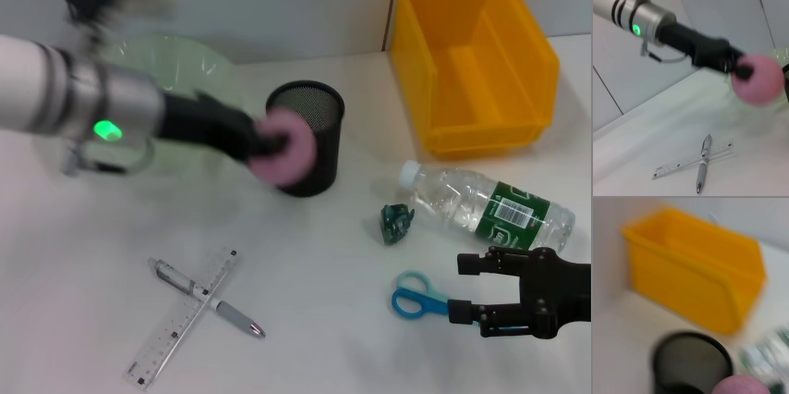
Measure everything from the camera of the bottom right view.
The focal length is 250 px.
width across the trash can seen at 695,290: 9.2 in.
the trash can seen at 695,290 depth estimate: 15.3 in.
